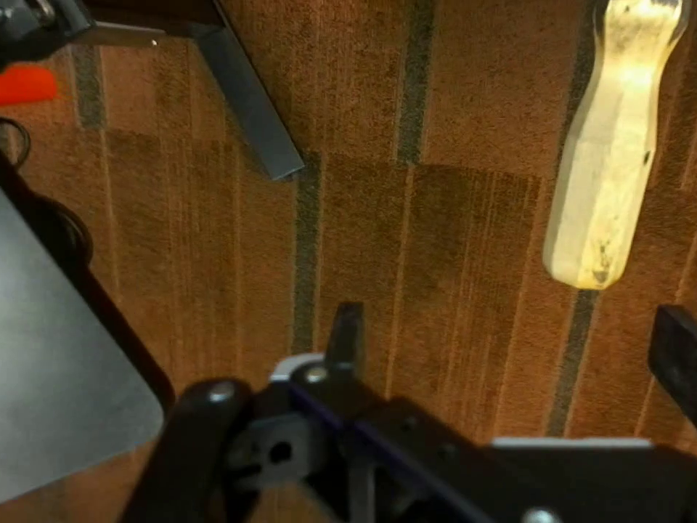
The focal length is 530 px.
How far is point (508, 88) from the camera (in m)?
1.03
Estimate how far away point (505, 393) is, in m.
1.28
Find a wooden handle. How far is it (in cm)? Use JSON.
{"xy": [605, 166], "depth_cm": 21.7}
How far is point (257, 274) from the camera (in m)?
1.16
